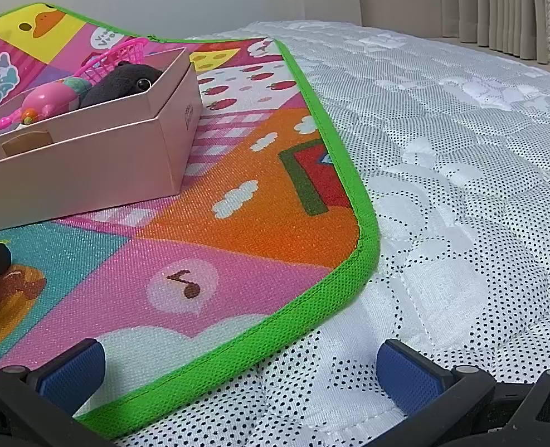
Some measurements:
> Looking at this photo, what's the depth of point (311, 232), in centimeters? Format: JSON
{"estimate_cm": 19.4}
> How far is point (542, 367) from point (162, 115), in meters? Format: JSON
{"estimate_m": 0.232}
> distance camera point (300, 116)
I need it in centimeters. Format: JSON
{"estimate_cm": 33.1}
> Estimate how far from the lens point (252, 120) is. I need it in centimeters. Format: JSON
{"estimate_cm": 34.3}
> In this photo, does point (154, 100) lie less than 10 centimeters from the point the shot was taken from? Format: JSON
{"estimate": false}
